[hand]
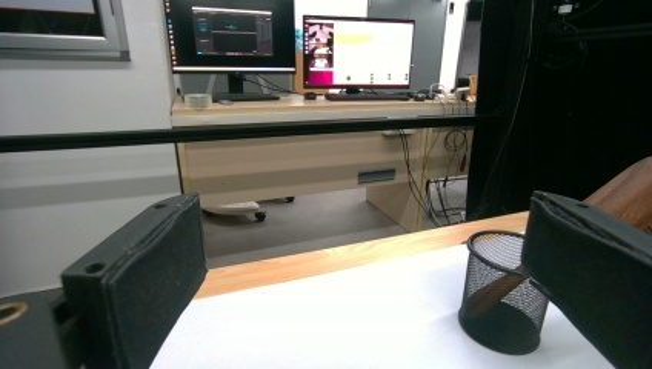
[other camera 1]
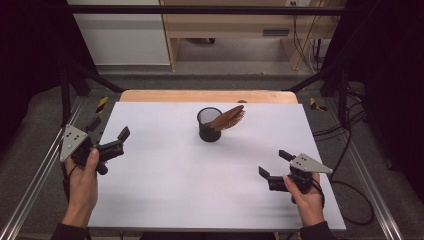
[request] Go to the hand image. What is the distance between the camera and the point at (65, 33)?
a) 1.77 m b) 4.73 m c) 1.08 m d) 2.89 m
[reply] c) 1.08 m
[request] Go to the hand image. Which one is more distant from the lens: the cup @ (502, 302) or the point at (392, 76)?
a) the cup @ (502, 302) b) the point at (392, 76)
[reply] b) the point at (392, 76)
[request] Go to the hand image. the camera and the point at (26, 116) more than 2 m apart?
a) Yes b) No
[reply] b) No
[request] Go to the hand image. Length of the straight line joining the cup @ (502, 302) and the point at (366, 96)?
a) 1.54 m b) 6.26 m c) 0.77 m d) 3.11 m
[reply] a) 1.54 m
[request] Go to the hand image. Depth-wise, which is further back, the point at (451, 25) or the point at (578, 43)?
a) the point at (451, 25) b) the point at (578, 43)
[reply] a) the point at (451, 25)
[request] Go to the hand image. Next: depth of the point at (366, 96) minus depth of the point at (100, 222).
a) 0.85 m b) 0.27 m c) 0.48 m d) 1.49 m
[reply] c) 0.48 m
